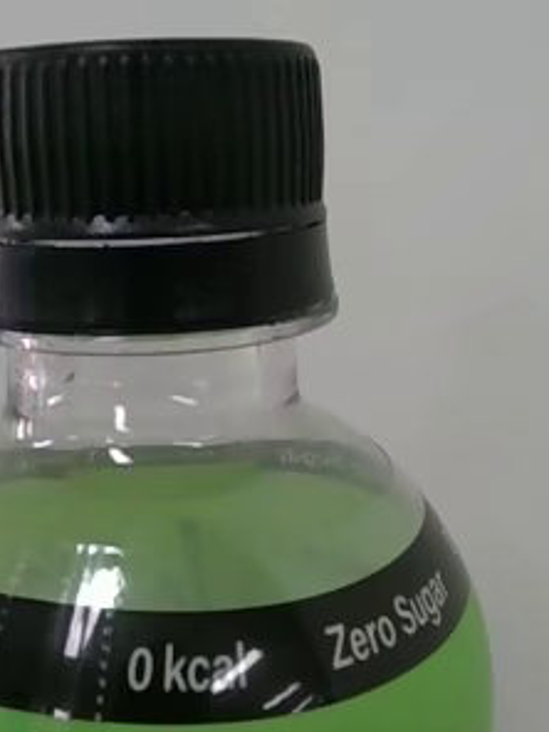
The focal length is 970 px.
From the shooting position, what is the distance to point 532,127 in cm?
24.7

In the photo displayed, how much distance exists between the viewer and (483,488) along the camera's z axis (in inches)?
10.41

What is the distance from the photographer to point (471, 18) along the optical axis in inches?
9.76

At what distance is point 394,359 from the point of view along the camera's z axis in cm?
26.3

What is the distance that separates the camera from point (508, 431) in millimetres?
258

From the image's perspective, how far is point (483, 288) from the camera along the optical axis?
25.3 cm

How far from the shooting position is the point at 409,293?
0.259 metres

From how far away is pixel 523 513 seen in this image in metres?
0.262
